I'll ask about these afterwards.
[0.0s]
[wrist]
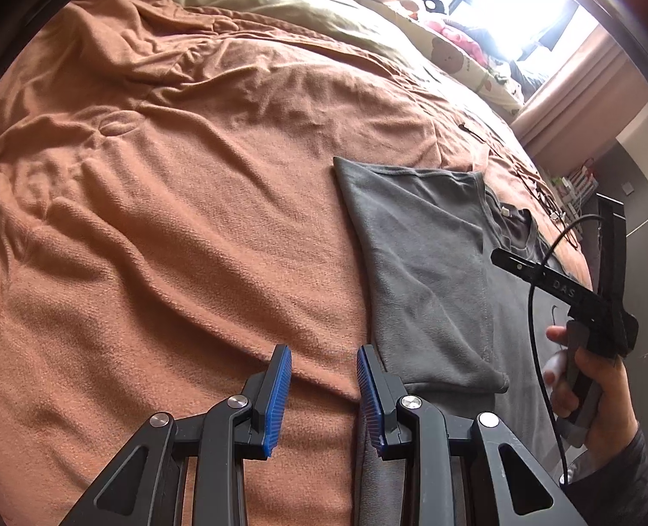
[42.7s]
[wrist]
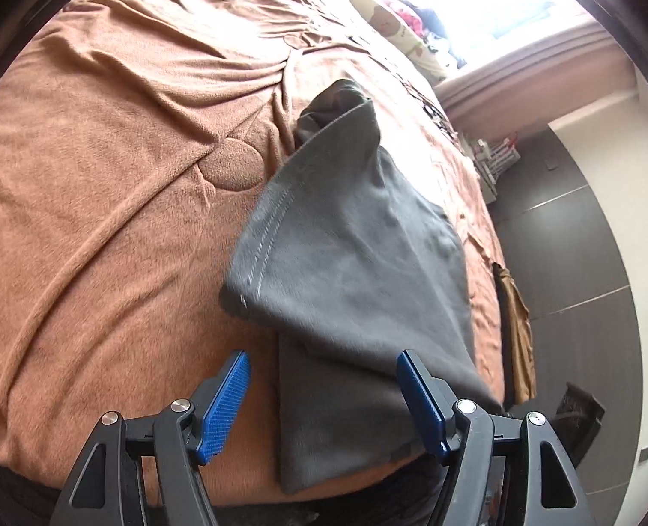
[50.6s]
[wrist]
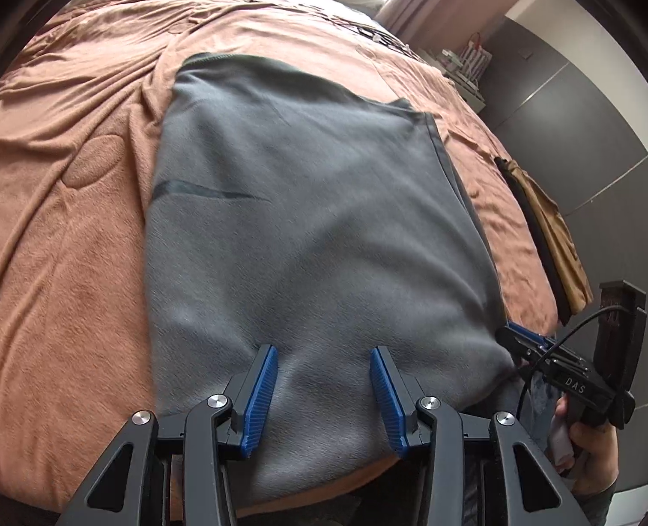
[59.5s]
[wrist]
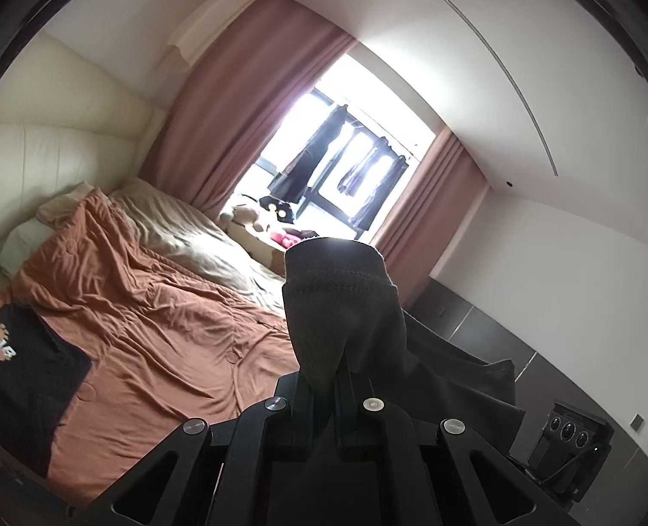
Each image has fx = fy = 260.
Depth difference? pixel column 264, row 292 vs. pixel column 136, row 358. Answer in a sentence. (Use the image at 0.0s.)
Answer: The camera's distance to pixel column 264, row 292 is greater than its distance to pixel column 136, row 358 by 4.8 cm.
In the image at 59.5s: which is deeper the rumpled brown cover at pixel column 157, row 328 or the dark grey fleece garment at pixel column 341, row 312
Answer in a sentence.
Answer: Between the rumpled brown cover at pixel column 157, row 328 and the dark grey fleece garment at pixel column 341, row 312, the greater distance from the camera belongs to the rumpled brown cover.
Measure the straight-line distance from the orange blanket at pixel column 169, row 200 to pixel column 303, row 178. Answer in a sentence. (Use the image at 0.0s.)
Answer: The orange blanket at pixel column 169, row 200 and pixel column 303, row 178 sit about 11.9 cm from each other.
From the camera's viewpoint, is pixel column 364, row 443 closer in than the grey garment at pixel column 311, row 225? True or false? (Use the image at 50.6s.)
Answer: true
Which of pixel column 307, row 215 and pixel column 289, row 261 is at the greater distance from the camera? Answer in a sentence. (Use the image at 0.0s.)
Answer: Of pixel column 307, row 215 and pixel column 289, row 261, the one sitting further away is pixel column 307, row 215.
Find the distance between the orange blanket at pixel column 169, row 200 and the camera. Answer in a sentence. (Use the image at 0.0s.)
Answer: The distance between the lens and the orange blanket at pixel column 169, row 200 is 16.0 cm.
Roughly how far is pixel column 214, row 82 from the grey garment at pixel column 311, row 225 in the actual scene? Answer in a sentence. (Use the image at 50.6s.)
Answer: Measured in 3D, the distance from pixel column 214, row 82 to the grey garment at pixel column 311, row 225 is 17.2 cm.
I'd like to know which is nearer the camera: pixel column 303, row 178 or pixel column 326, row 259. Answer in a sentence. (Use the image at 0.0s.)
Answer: When pixel column 303, row 178 and pixel column 326, row 259 are compared by distance to the camera, the closer is pixel column 326, row 259.
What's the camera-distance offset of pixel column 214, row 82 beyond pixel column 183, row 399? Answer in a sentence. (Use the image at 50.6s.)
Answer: The depth gap between pixel column 183, row 399 and the farther pixel column 214, row 82 is 9.4 cm.
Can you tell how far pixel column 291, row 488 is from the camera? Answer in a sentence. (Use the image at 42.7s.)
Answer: The distance from the camera to pixel column 291, row 488 is 11.3 cm.
